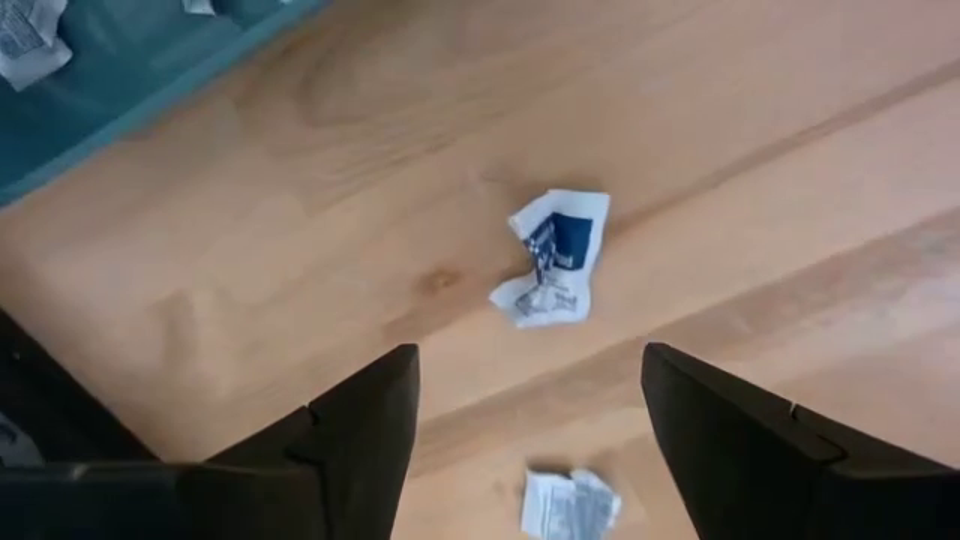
The crumpled packet at <552, 276> is located 6.0 centimeters from the end effector's fingertips.
